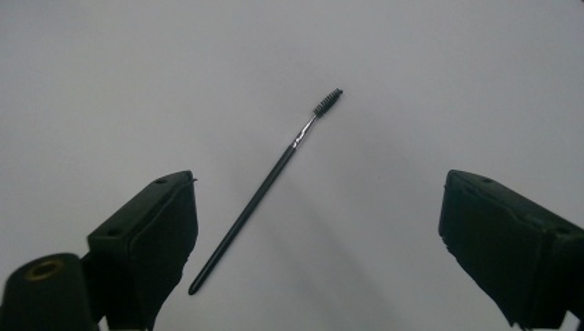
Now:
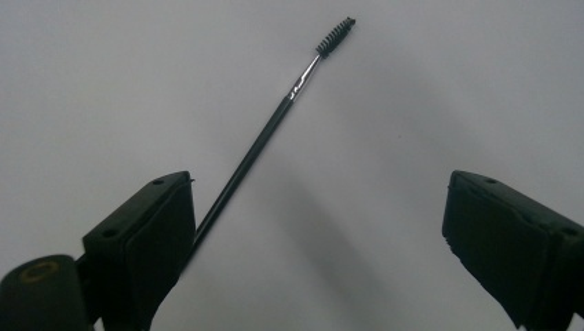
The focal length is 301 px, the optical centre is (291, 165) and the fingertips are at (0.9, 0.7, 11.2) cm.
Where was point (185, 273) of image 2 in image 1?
[190, 302]
